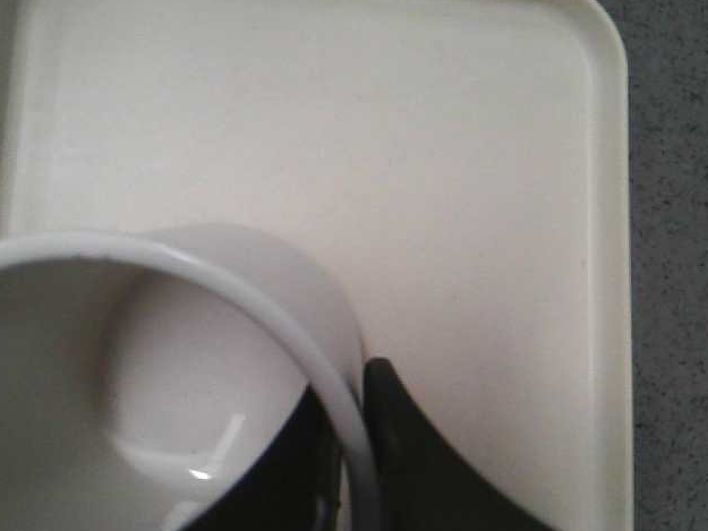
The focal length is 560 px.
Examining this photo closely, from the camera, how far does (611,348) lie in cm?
20.6

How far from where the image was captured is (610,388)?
0.672 feet

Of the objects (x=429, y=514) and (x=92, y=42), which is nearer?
(x=429, y=514)

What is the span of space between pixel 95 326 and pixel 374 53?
0.434ft

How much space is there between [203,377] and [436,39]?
0.146 metres

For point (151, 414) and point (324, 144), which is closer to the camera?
point (151, 414)

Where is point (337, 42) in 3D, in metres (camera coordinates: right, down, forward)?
(-0.006, -0.081, 0.201)

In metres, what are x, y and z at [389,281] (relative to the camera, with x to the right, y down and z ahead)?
(0.012, 0.006, 0.199)

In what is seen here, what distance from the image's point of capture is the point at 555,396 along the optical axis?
0.677ft

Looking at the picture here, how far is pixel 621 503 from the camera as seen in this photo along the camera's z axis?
0.653 ft

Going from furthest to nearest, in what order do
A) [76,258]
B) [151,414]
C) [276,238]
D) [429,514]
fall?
1. [276,238]
2. [151,414]
3. [76,258]
4. [429,514]

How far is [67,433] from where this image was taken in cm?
15.0

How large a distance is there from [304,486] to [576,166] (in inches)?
7.12

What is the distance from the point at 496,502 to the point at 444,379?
0.133 m

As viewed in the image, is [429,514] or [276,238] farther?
[276,238]

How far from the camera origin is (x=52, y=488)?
0.138 metres

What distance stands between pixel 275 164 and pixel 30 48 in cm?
8.8

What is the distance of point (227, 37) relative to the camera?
0.194 meters

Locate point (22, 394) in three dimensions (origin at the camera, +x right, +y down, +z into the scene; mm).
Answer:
(-80, 31, 135)

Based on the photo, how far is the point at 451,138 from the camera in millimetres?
206

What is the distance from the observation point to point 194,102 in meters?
0.190

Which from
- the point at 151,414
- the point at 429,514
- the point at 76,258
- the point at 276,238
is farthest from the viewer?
the point at 276,238

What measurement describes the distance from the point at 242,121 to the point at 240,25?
0.113ft
